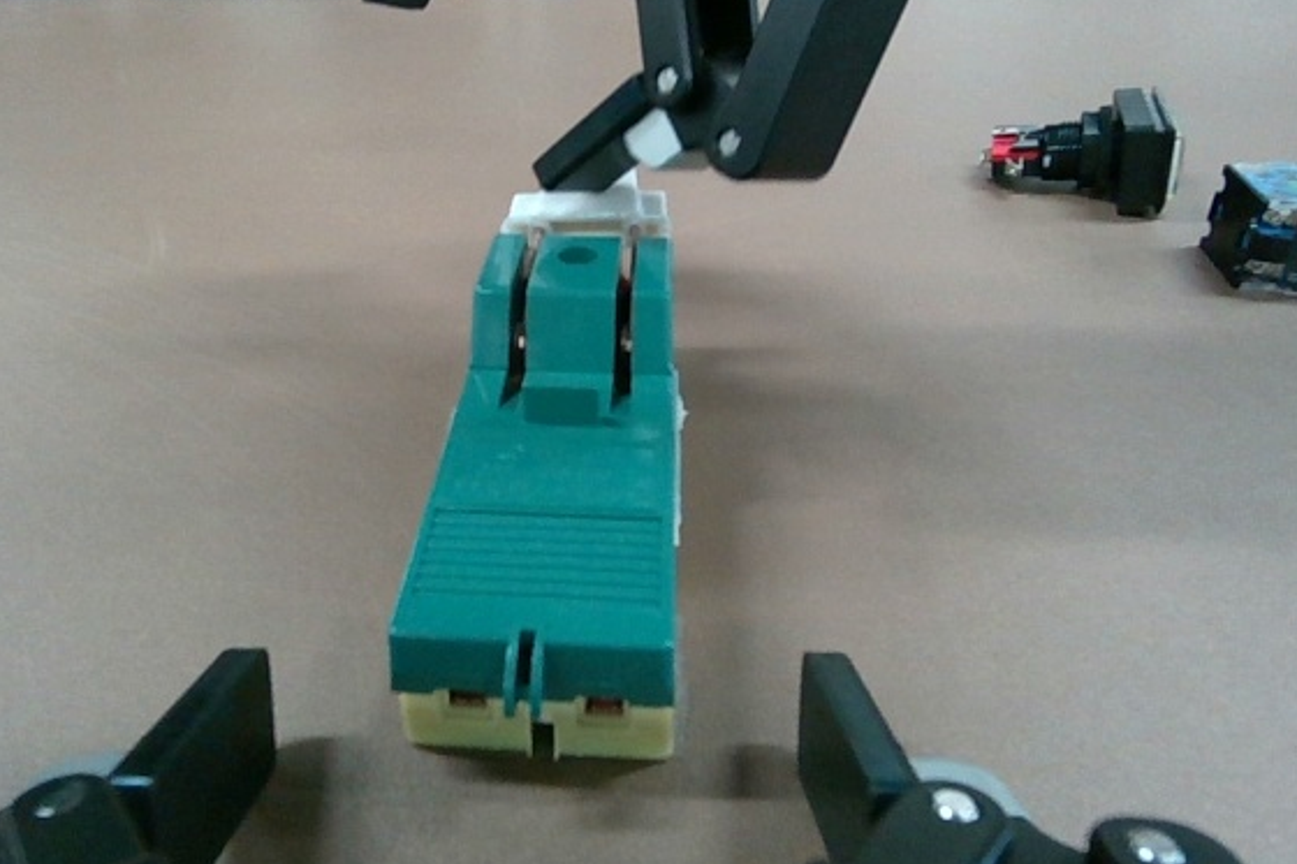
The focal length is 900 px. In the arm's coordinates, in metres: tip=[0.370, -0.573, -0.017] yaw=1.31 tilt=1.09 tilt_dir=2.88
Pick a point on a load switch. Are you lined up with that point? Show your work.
Load switch: at (545, 547)
Spot straight below the gripper: (534, 706)
Error right in the picture ≈ 0.004 m
Error up in the picture ≈ 0.000 m
Picture right, in the arm's axes = (cos(yaw), sin(yaw)) = (cos(1.31), sin(1.31)) = (0.258, 0.966)
Picture up, in the arm's axes = (-sin(yaw), cos(yaw)) = (-0.966, 0.258)
Move = error right × picture right + error up × picture up = 0.004 × (0.258, 0.966) + 0.000 × (-0.966, 0.258) = (0.001, 0.004) m
Goal = tip + move = (0.370, -0.573) + (0.001, 0.004) = (0.371, -0.569) m
Length of the move = √(0.001² + 0.004²) = 0.004 m
Lined up (within 0.02 m)? 0.004 < 0.02, so yes
